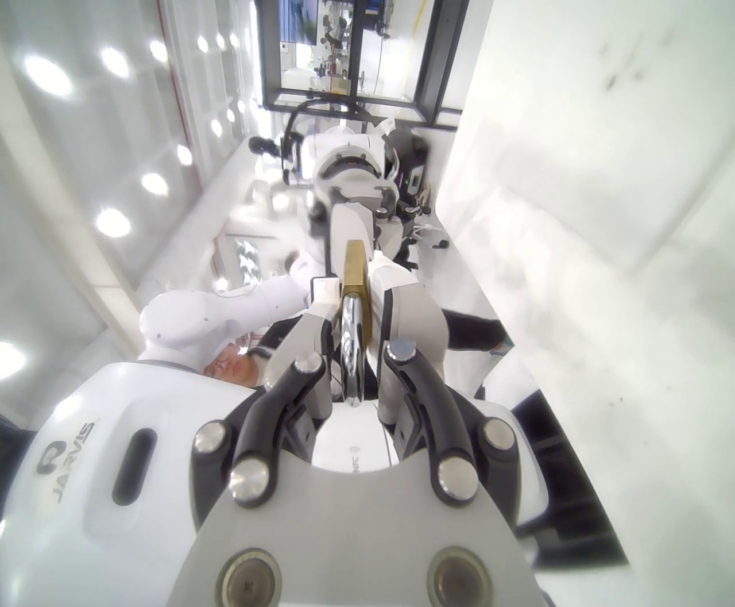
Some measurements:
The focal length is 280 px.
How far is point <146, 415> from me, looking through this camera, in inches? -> About 11.0 inches from the camera.
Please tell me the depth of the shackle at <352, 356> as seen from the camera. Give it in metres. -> Around 0.095 metres.
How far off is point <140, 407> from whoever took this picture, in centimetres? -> 28.2 centimetres from the camera.
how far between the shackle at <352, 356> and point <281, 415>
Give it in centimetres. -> Somewhere around 3.1 centimetres.
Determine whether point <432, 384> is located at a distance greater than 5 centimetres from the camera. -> yes
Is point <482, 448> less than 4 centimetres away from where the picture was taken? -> no
